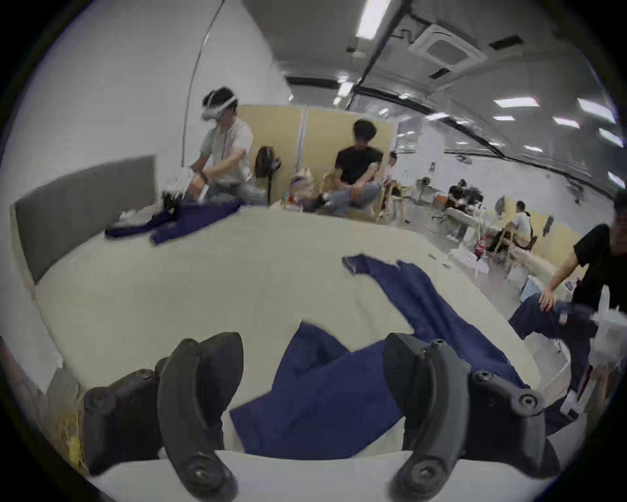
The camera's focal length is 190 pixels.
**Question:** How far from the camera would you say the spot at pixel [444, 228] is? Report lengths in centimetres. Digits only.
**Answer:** 359.4

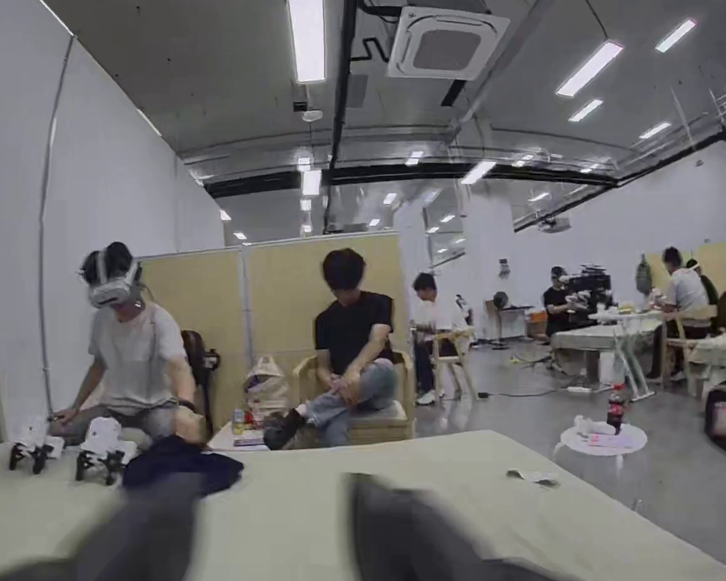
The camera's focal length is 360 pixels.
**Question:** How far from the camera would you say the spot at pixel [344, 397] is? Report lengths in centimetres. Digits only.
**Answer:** 138.7

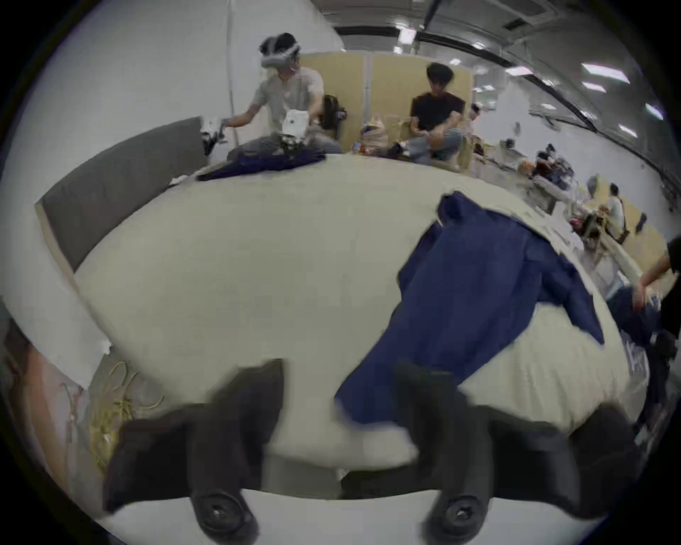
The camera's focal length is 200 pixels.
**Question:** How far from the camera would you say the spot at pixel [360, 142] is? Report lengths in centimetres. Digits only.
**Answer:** 166.8

